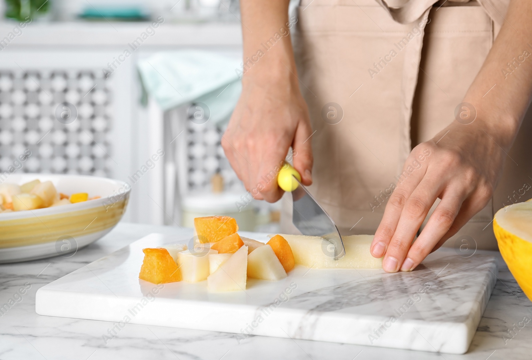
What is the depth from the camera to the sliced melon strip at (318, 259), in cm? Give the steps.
Opposite edges: (294, 258), (382, 258)
Actual span across the line of sight ≈ 7.9 cm
Apparent span = 382 − 294 = 88 px
Focal length ≈ 1260 px
Depth = focal length × actual span ÷ apparent span = 1260 × 7.9 ÷ 88 = 113.1 cm
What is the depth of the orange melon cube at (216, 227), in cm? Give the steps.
Opposite edges: (195, 230), (238, 227)
Actual span across the line of sight ≈ 3.8 cm
Apparent span = √((238 − 195)² + (230 − 227)²) = 43 px
Depth = focal length × actual span ÷ apparent span = 1260 × 3.8 ÷ 43 = 111.3 cm
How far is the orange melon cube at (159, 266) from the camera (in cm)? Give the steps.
Opposite edges: (139, 274), (180, 274)
Actual span across the line of sight ≈ 3.6 cm
Apparent span = 180 − 139 = 41 px
Depth = focal length × actual span ÷ apparent span = 1260 × 3.6 ÷ 41 = 110.6 cm
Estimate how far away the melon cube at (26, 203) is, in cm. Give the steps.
Opposite edges: (12, 202), (42, 200)
Actual span across the line of sight ≈ 2.8 cm
Apparent span = √((42 − 12)² + (202 − 200)²) = 30 px
Depth = focal length × actual span ÷ apparent span = 1260 × 2.8 ÷ 30 = 117.6 cm
